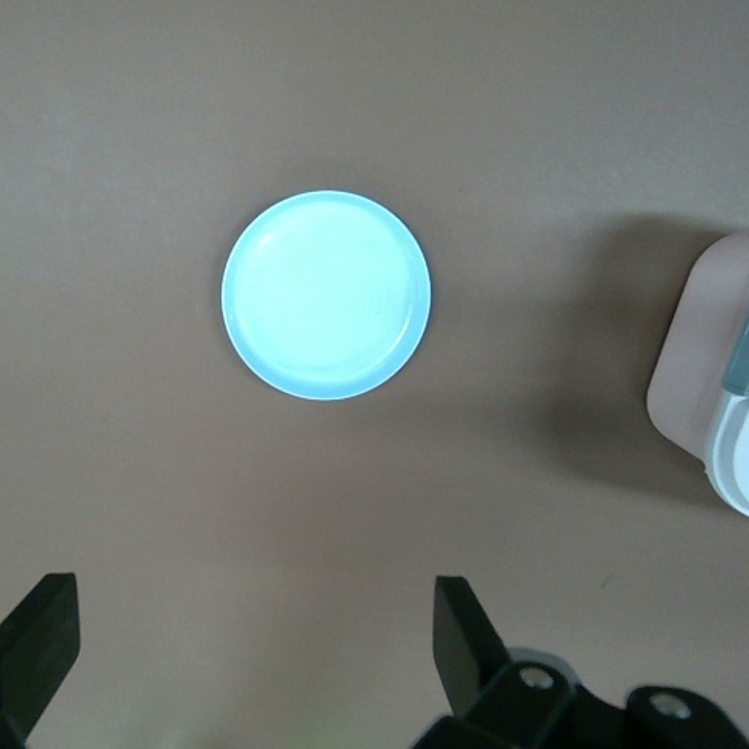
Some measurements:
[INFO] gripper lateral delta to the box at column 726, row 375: Right by 32cm
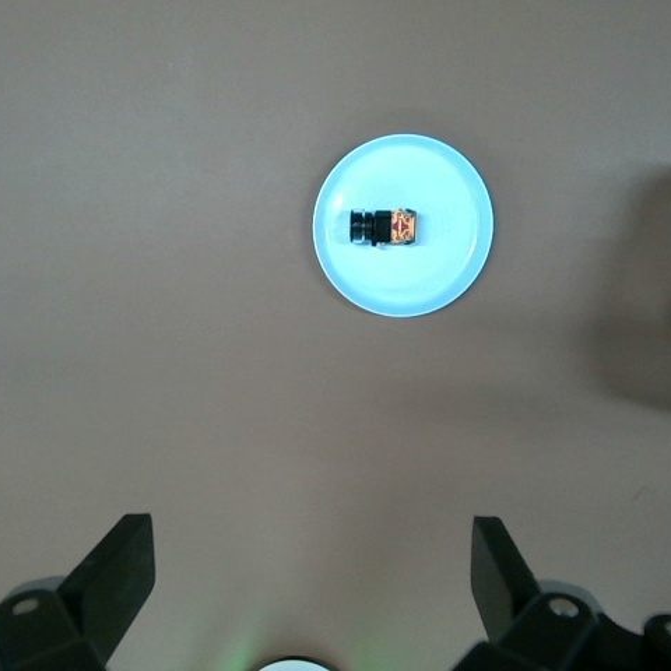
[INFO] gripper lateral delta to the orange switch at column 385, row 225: Right by 5cm
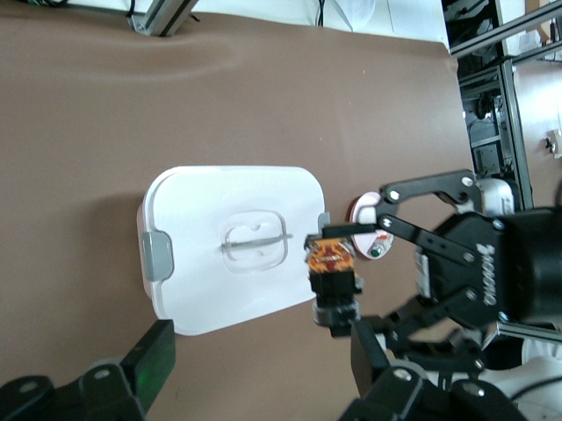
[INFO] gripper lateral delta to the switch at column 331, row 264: Right by 4cm
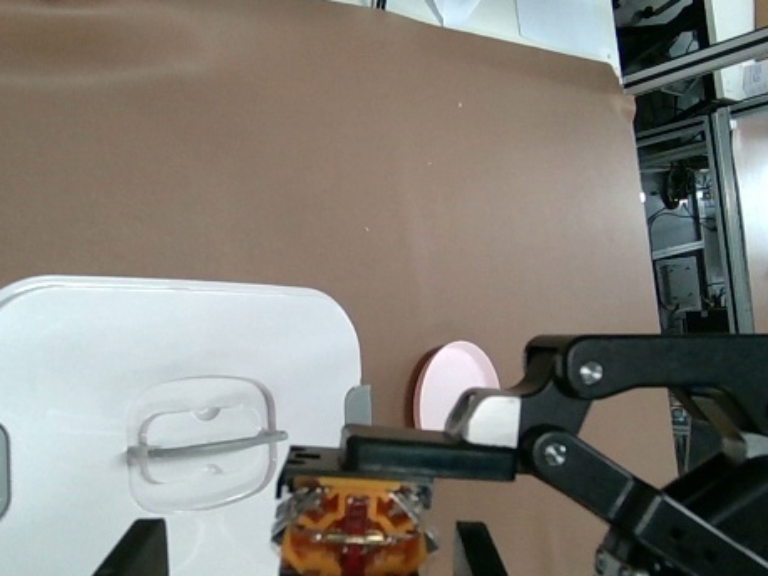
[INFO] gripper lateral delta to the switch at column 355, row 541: Right by 1cm
